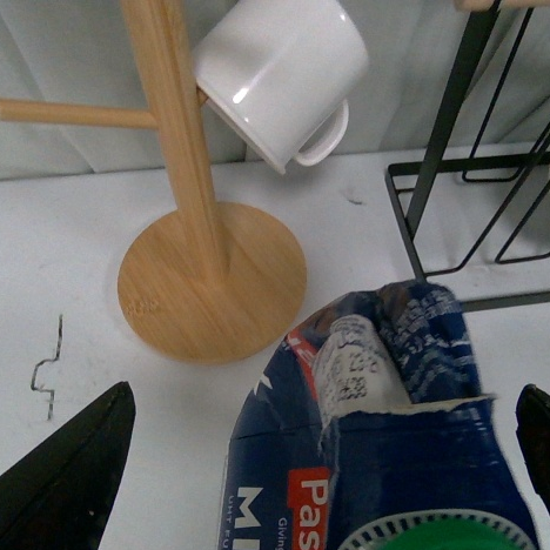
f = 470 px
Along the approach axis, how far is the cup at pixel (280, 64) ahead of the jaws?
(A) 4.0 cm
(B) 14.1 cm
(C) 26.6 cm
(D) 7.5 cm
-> B
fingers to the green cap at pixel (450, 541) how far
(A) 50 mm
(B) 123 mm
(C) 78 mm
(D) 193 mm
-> A
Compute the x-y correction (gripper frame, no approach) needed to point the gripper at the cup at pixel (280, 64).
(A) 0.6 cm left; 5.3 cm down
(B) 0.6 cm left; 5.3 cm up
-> B
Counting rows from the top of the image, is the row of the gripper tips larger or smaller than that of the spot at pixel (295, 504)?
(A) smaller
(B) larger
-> A
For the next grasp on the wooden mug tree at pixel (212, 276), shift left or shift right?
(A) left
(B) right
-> A
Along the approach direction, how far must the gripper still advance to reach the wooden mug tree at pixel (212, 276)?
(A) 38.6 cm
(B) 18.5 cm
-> B
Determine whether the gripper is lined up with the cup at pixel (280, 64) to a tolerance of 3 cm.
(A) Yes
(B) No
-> B
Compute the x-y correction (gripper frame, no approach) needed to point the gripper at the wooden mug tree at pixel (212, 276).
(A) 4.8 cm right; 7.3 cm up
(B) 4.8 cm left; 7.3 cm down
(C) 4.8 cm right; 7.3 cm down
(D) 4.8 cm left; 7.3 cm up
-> B
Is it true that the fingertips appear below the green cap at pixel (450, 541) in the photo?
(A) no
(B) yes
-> A
